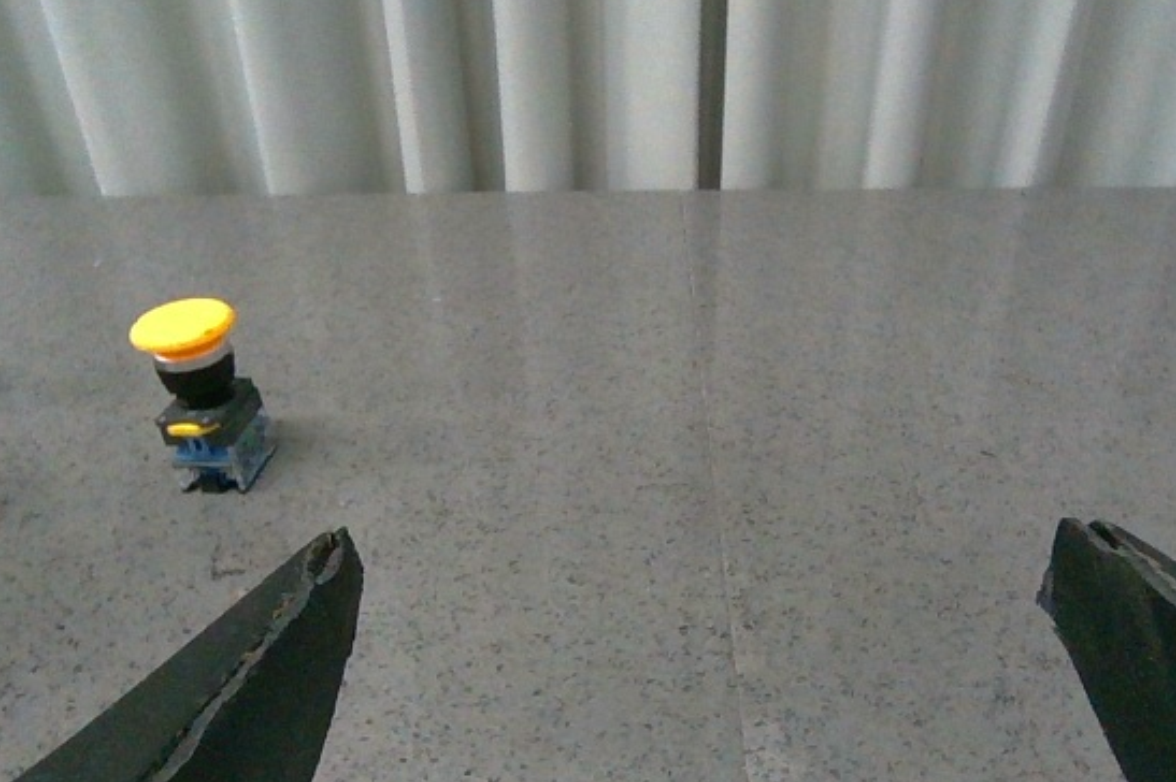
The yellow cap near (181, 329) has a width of 0.036 m.
